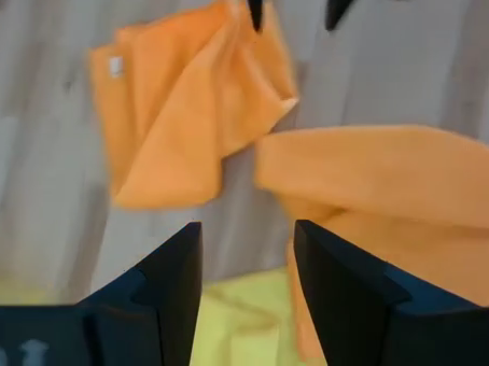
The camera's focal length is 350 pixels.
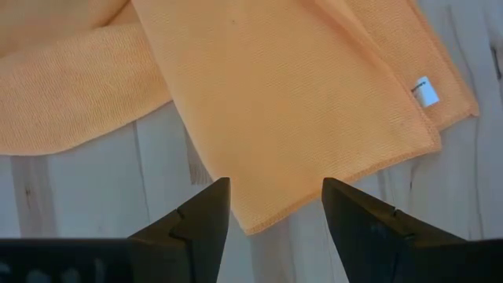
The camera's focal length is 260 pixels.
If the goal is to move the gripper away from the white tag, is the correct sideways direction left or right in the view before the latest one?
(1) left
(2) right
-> (2)
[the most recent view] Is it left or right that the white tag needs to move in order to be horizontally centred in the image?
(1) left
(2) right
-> (1)
